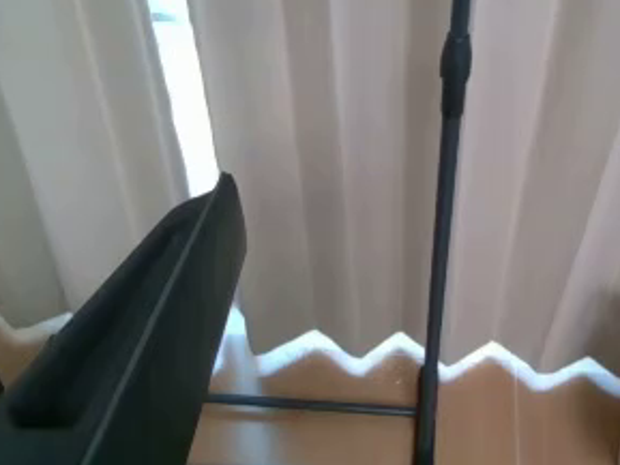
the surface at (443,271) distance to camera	93 centimeters
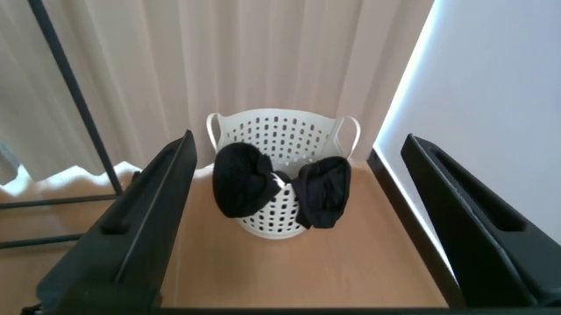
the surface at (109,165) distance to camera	83 centimeters
